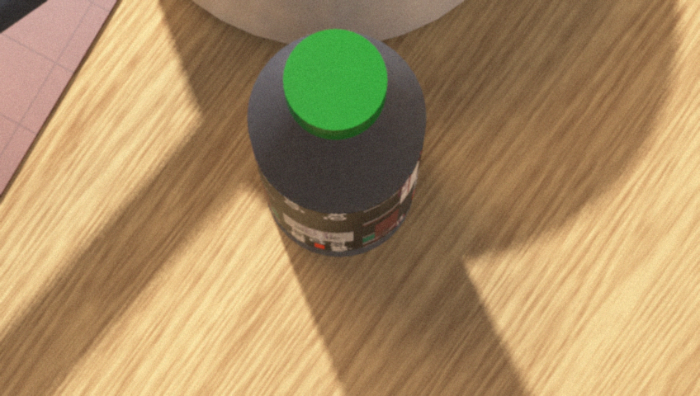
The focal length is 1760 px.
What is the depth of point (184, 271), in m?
0.657
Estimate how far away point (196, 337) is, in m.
0.652
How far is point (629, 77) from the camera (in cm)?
67.0
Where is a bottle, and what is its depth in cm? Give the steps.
Location: (338, 140)
Edges: (257, 163), (426, 121)
Size in the image = √((426 - 257)² + (163 - 121)²) = 174 px
Actual size ≈ 5.4 cm
Distance = focal length · actual size / size in the image = 1760 · 5.4 / 174 = 54.6 cm
